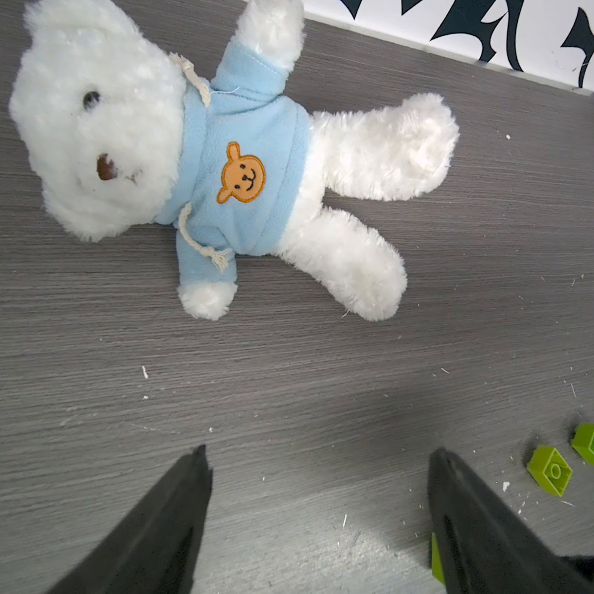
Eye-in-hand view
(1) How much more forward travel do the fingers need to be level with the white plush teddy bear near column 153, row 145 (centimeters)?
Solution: Estimated 15.2 centimeters.
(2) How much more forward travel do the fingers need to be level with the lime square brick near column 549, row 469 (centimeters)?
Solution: Estimated 16.7 centimeters.
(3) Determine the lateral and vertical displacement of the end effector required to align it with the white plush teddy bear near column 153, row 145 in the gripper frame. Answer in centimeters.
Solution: You'd move 9.5 centimeters to the left and 6.9 centimeters up.
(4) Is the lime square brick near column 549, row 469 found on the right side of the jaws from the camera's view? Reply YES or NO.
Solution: YES
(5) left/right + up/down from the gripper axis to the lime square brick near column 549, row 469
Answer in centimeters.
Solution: The sideways and vertical offset from the gripper's axis to the lime square brick near column 549, row 469 is 24.8 centimeters to the right and 22.9 centimeters down.
